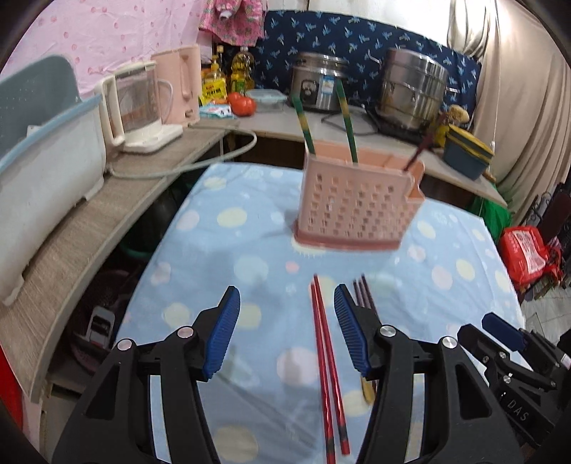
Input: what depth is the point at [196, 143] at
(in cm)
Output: 45.1 cm
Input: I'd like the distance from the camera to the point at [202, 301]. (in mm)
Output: 253 mm
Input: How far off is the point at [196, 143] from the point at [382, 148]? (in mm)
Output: 542 mm
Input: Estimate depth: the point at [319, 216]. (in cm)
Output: 30.1 cm
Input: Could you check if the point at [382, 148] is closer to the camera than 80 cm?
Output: yes
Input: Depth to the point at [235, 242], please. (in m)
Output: 0.328 m
